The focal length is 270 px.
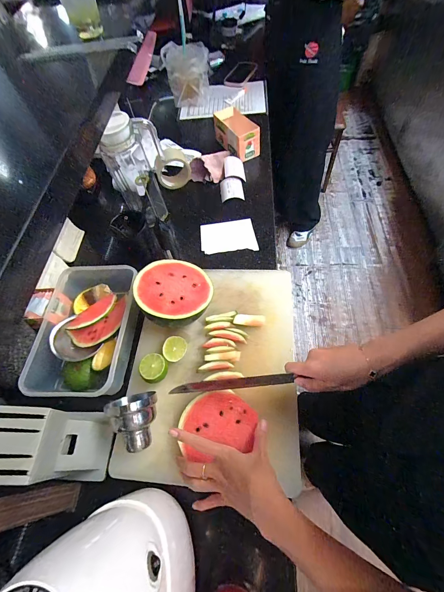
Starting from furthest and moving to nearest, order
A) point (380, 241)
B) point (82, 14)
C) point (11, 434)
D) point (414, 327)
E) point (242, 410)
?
1. point (380, 241)
2. point (82, 14)
3. point (242, 410)
4. point (414, 327)
5. point (11, 434)

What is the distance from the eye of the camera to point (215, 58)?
3.363 feet

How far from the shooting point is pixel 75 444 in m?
0.393

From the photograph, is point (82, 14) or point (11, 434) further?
point (82, 14)

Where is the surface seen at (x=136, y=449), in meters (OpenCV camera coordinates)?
(-0.131, 0.236, 0.418)

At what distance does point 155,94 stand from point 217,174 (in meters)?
0.686

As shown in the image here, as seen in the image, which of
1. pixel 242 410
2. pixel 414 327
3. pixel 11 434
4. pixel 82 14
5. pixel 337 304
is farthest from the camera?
pixel 337 304

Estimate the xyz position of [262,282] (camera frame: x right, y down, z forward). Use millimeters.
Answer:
(87, -28, 577)

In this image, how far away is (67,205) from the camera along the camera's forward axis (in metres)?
0.773

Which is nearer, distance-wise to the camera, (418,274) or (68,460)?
(68,460)

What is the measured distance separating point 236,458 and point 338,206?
74.32 inches

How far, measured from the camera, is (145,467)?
17.03 inches

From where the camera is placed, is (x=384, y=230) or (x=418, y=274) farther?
(x=384, y=230)

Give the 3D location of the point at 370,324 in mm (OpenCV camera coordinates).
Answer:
(769, 148, 1402)

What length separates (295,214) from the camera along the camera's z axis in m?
1.759

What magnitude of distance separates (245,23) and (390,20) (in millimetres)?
1121

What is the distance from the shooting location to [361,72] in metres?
1.855

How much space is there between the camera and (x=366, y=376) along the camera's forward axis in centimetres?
36.9

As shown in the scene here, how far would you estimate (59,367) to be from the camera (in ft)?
1.811

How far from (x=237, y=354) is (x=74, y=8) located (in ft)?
2.456

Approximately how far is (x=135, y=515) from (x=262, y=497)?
155 millimetres

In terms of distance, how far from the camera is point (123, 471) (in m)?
0.432

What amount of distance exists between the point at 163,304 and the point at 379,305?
1.346 meters
